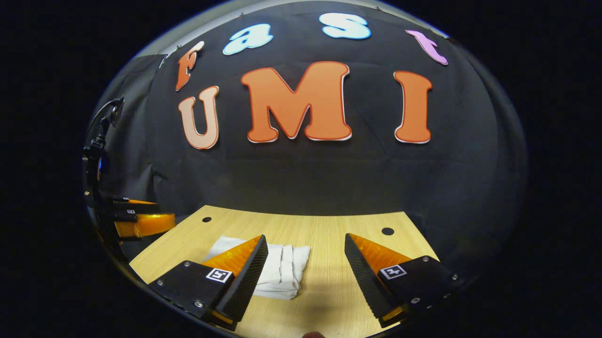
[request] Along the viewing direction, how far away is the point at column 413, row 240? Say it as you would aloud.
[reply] forty centimetres
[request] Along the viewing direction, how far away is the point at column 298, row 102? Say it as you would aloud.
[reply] forty-four centimetres
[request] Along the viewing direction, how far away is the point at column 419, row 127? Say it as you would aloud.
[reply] forty centimetres
